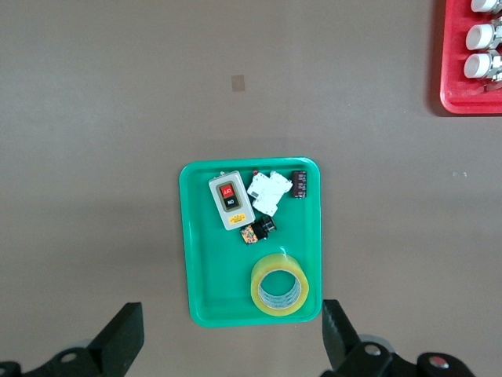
Question: Would it be wrong to call the tape the larger one compared with the green tray at (220, 261)? Return JSON.
Answer: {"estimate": "yes"}

Question: To put the red tray at (464, 96) dead centre, is aiming the camera a bit more to the left the correct fix? Return JSON.
Answer: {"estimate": "no"}

